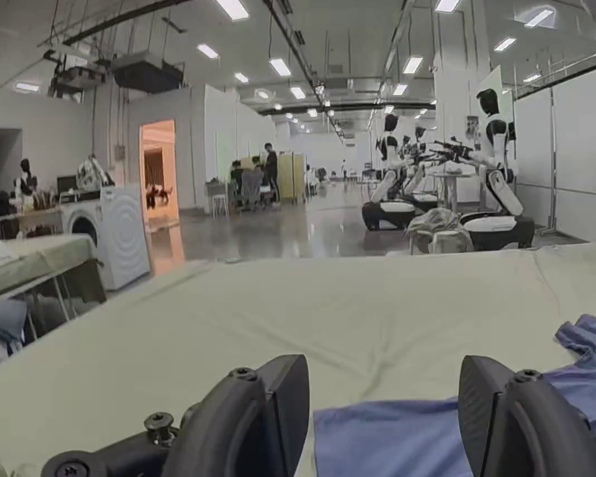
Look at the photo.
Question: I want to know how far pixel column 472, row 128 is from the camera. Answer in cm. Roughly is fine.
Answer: Roughly 522 centimetres

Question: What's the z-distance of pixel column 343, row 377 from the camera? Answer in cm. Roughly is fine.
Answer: Roughly 49 centimetres

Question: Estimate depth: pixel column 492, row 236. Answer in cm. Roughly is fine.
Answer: Roughly 236 centimetres

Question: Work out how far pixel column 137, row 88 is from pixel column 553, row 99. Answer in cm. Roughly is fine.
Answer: Roughly 804 centimetres

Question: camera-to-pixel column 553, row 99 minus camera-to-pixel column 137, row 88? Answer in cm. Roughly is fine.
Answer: Roughly -394 centimetres

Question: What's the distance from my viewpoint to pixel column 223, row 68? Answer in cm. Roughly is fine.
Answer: Roughly 829 centimetres

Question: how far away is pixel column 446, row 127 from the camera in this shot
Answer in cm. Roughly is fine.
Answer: Roughly 553 centimetres

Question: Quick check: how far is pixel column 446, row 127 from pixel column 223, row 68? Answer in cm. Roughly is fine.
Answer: Roughly 648 centimetres

